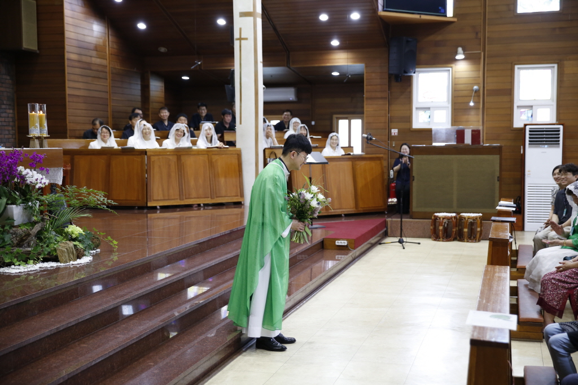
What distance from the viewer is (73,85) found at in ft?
36.6

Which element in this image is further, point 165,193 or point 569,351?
point 165,193

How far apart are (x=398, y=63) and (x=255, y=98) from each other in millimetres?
3684

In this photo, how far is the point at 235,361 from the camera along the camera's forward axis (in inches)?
145

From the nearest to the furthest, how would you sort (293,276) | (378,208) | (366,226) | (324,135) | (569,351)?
(569,351)
(293,276)
(366,226)
(378,208)
(324,135)

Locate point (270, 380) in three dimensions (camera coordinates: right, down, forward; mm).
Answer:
(-113, 1118, 3361)

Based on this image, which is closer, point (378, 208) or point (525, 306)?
point (525, 306)

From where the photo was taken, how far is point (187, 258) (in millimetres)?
5148

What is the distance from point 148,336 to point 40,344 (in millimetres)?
641

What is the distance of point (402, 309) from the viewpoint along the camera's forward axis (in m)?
4.97

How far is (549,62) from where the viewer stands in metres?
10.7

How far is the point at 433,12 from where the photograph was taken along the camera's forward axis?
10859 mm

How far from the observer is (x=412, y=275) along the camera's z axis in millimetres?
6355

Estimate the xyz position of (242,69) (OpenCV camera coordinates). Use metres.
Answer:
(-0.72, -1.94, 8.88)

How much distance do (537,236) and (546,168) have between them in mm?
4928

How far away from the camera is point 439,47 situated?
11.3 meters

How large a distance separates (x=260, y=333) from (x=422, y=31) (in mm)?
9164

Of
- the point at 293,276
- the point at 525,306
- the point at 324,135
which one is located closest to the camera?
the point at 525,306

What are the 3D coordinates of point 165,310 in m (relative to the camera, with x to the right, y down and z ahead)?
(-0.85, 0.81, 3.86)

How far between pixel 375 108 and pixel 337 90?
4.39m

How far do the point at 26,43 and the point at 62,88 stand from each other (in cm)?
101

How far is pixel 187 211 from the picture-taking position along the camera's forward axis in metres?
8.06

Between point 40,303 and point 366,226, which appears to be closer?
point 40,303
